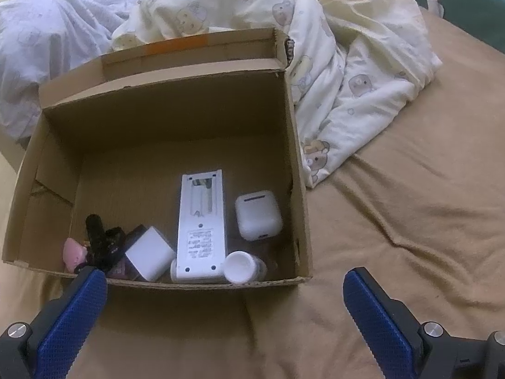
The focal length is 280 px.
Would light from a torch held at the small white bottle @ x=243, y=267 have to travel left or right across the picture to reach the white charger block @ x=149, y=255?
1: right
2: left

2: left

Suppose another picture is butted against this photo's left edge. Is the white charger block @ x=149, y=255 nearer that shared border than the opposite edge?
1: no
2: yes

2: yes

